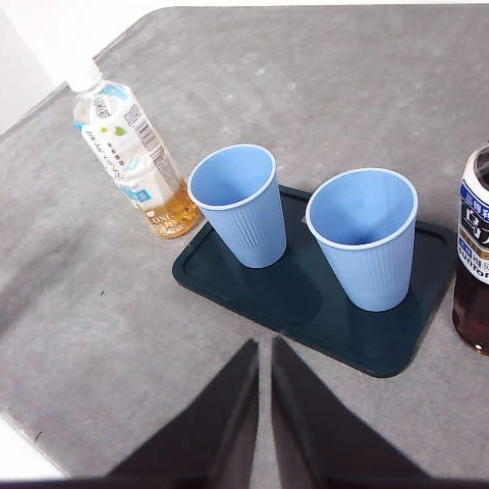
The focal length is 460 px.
Is the pale jasmine oolong bottle's width under 15 cm? Write 1 for yes and 0 for no. Answer: 1
Give the true size of the pale jasmine oolong bottle along its longest axis. Reply in plain English. Answer: Approximately 20.5 cm.
How far is the pale jasmine oolong bottle located at (130,157) from the dark tray located at (316,307)? Reply in plain English. Answer: 23.0 cm
